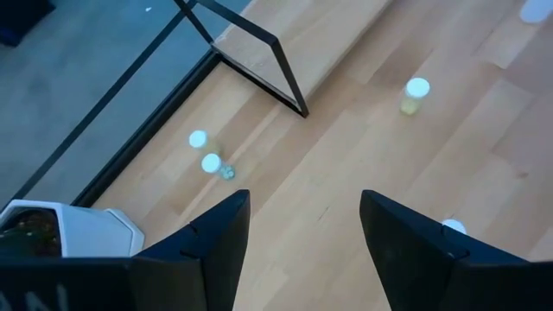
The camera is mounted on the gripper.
Relative to the end effector, the white-capped bottle at pixel 213,167 falls on the left.
When the plant pot at pixel 100,233 and the round cap at pixel 417,89 are compared by distance to the fingertips, the closer is the round cap.
The axial distance from the jaws to the white-capped bottle at pixel 213,167 is 0.258 m.
